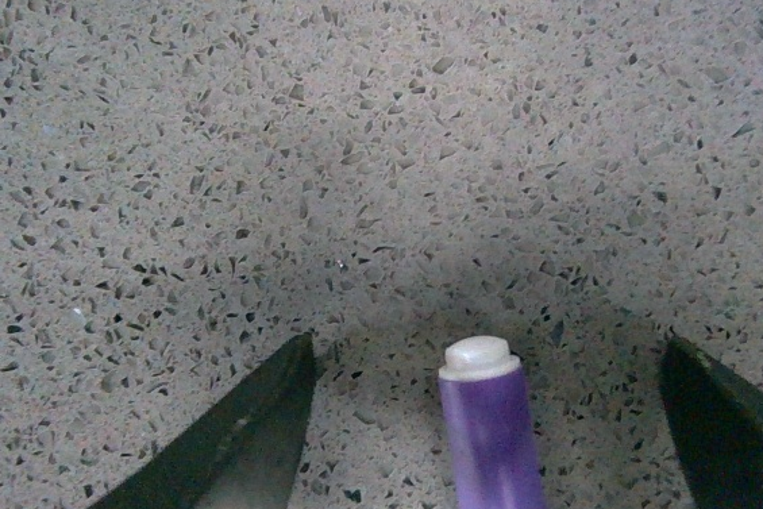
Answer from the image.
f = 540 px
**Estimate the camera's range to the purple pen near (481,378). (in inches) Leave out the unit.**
3.6

